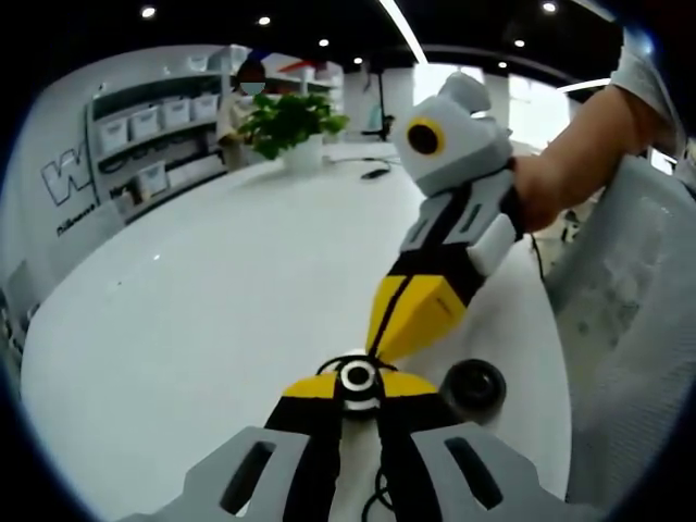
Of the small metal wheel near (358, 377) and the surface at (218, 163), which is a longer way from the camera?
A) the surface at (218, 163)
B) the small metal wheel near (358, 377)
A)
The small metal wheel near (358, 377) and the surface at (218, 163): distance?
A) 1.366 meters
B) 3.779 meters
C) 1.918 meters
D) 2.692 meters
D)
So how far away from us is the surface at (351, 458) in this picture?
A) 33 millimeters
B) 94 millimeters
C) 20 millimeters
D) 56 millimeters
B)
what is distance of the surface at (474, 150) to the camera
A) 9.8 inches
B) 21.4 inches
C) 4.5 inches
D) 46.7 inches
C)
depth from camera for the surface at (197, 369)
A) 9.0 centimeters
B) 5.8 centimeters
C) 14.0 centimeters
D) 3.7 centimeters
C)
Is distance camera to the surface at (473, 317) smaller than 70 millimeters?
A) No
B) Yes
A)
